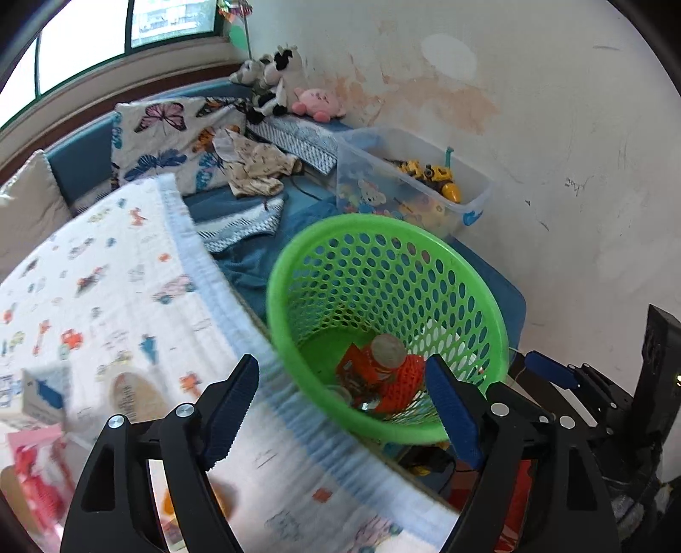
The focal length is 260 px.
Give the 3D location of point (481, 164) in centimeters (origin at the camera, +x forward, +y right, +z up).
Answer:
(65.9, 43.9, 38.8)

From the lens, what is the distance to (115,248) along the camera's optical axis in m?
0.246

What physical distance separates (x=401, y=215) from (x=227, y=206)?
21.43 inches

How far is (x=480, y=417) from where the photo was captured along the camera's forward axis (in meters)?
0.069

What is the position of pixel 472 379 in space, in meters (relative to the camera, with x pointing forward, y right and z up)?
(0.262, 0.153, -0.104)

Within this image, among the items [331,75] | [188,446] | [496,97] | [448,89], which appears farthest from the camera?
[331,75]

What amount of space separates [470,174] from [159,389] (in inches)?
34.62

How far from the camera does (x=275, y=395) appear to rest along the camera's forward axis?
7.38 inches

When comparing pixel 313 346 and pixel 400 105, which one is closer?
pixel 313 346

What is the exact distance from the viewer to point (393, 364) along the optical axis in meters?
0.349

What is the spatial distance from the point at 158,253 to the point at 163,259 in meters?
0.014

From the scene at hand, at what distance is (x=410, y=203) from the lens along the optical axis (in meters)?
0.621

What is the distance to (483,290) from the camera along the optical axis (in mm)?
301

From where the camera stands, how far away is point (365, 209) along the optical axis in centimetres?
74.6

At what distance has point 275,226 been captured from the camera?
28.13 inches

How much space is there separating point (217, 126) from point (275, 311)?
1006 mm

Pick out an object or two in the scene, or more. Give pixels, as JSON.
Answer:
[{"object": "green mesh basket", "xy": [464, 272]}, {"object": "printed quilt", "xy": [107, 298]}]

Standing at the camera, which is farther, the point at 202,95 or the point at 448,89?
the point at 202,95
